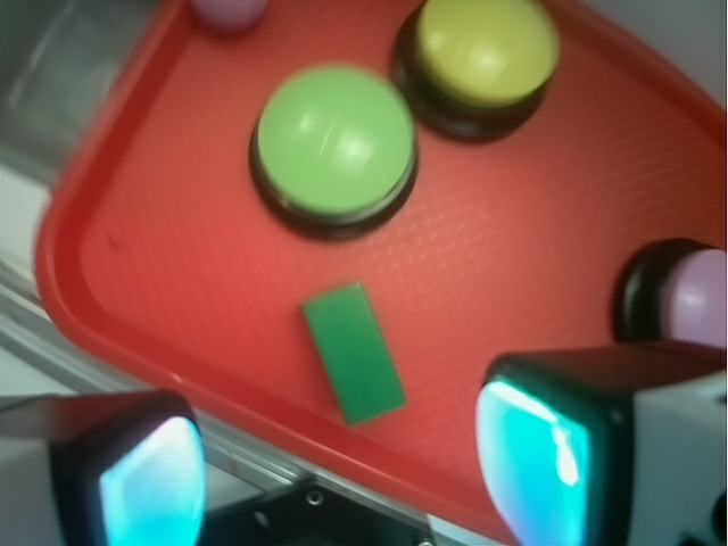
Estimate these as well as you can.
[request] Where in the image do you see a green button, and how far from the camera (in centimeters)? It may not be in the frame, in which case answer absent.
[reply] (333, 141), 16 centimetres
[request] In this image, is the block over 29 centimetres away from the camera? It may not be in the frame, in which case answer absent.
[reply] no
